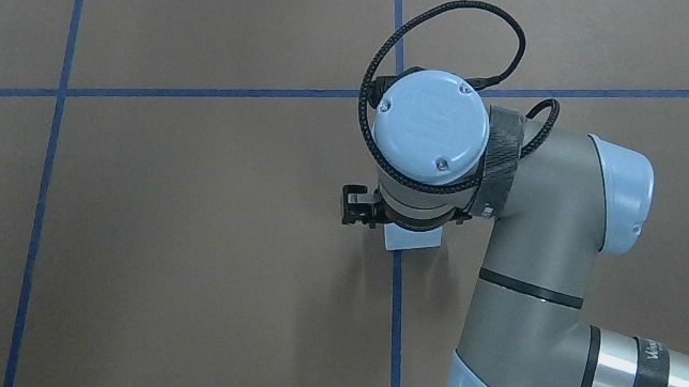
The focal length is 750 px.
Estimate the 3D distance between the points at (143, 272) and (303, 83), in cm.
28.3
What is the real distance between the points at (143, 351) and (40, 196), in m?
0.22
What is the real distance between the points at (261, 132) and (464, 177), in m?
0.45
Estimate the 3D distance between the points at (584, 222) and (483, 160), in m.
0.08
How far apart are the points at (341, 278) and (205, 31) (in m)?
0.36
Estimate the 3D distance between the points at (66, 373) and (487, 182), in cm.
54.4
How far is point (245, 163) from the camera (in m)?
0.87
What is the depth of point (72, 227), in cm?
83.2
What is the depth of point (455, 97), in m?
0.48
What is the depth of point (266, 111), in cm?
89.2
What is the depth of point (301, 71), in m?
0.91
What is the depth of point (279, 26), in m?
0.93
